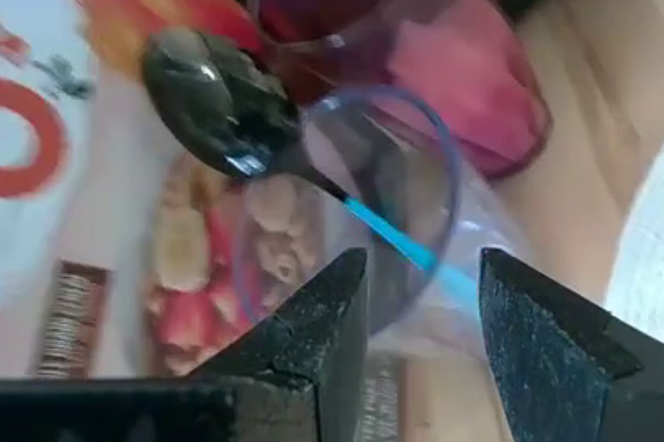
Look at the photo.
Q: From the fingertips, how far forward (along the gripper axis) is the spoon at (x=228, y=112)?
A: 3.8 in
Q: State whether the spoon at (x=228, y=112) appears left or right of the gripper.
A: left
